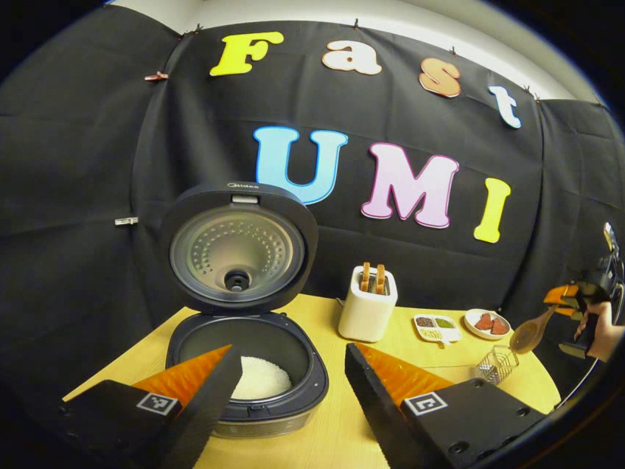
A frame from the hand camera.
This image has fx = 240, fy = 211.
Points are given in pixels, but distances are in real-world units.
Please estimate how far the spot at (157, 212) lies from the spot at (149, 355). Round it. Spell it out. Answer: Sixty-six centimetres
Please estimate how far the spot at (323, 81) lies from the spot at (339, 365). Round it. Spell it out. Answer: One hundred five centimetres
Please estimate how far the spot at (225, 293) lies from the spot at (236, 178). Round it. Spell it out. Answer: Fifty-nine centimetres
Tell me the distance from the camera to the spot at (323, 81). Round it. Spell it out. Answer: Seventy-four centimetres
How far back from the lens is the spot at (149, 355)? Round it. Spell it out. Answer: Thirty-five centimetres
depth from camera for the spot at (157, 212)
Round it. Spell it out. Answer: Eighty centimetres
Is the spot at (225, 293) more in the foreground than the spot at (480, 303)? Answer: Yes
